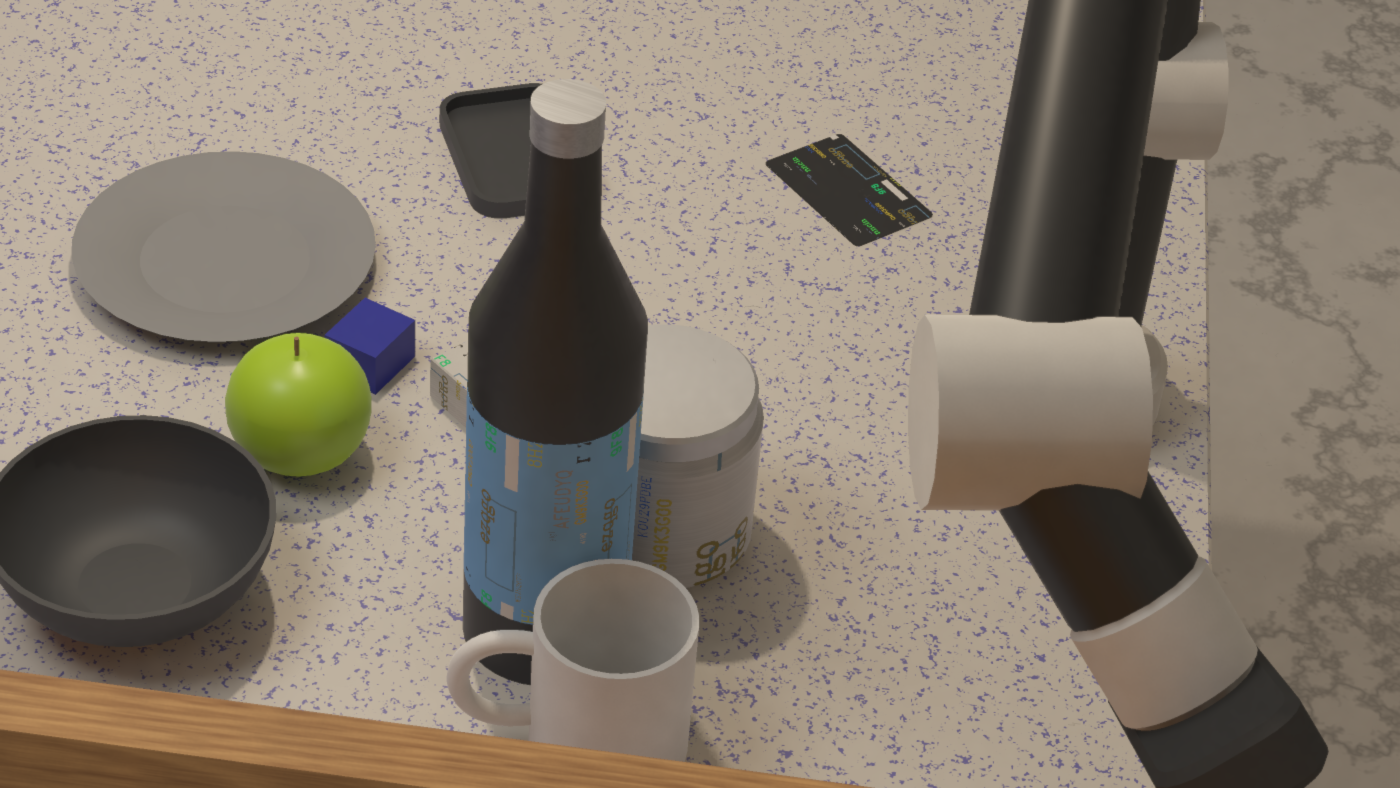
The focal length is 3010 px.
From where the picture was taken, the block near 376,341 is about 1.50 m away.
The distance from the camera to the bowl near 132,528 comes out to 1.42 m.
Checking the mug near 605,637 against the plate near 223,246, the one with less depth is the mug.
